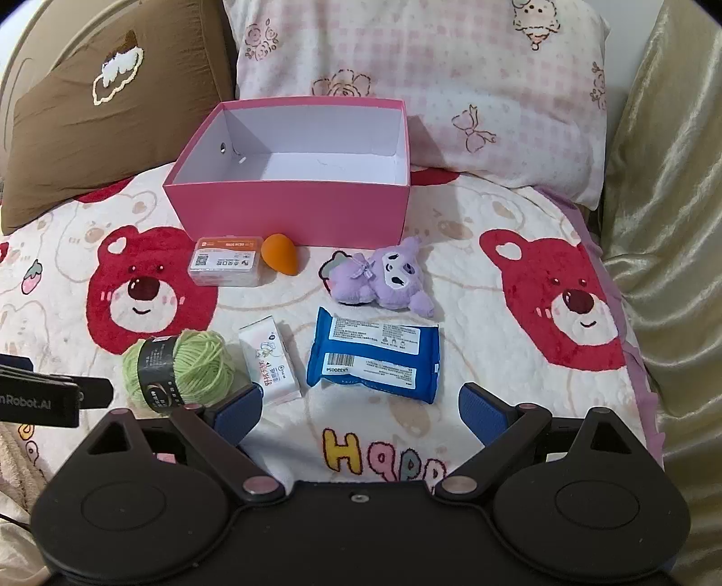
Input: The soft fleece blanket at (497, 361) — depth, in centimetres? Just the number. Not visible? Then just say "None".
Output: 33.5
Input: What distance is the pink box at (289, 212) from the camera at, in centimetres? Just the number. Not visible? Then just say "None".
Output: 36.0
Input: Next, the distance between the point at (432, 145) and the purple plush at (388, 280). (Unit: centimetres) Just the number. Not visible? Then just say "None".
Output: 26.4
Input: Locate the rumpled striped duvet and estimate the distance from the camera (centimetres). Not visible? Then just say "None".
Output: None
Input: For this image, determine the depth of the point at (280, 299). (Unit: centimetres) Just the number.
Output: 37.7
